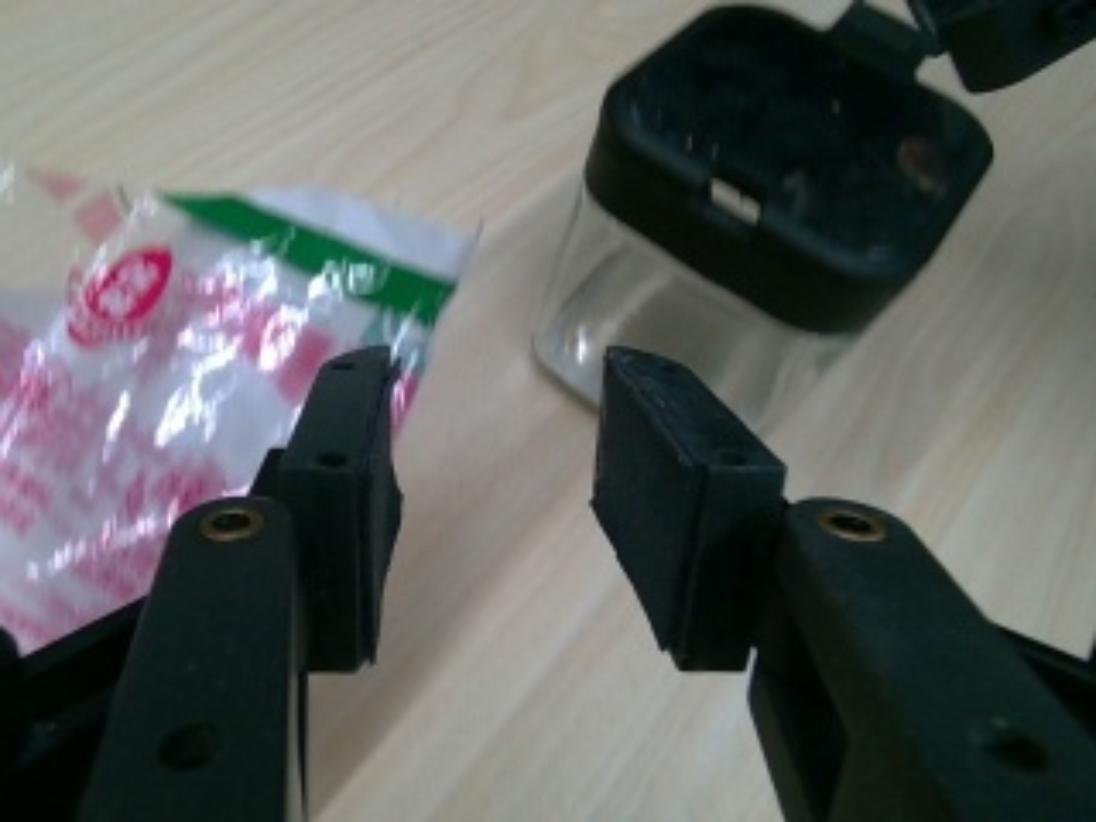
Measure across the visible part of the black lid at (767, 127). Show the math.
Actual span ≈ 7.1 cm
Endpoints: (656, 51), (936, 242)
Span in the image = √((936 − 656)² + (242 − 51)²) = 339 px
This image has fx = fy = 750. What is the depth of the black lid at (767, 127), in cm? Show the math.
Depth = focal length × actual span / span in the image = 750 × 7.1 / 339 = 15.7 cm
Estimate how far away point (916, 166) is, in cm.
15.5
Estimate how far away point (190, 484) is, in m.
0.152
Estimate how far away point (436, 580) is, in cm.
18.9
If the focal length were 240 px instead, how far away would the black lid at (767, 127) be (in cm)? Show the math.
Depth = focal length × actual span / span in the image = 240 × 7.1 / 339 = 5.0 cm
